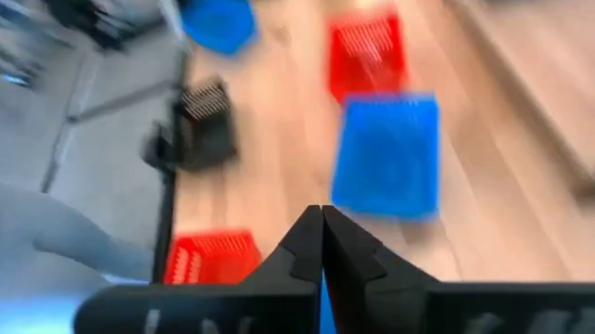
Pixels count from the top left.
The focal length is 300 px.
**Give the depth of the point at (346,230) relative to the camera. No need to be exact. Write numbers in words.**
eighty-one millimetres

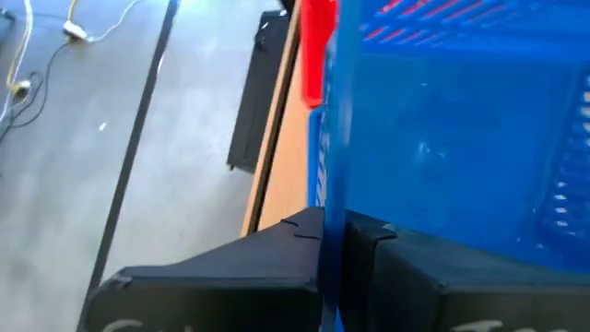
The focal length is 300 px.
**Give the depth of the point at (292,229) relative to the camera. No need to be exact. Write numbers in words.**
seventy-four millimetres

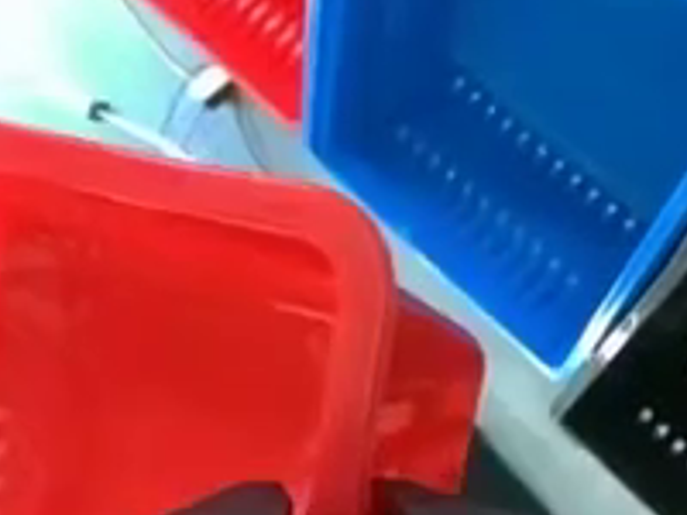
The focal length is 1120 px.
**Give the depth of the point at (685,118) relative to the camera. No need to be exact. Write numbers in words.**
three hundred forty-seven millimetres

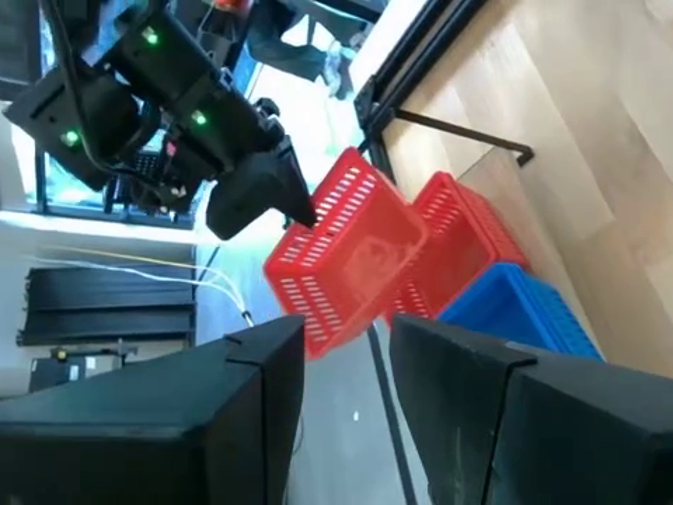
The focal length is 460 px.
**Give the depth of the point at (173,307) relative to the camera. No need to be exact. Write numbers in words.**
three thousand three hundred twelve millimetres

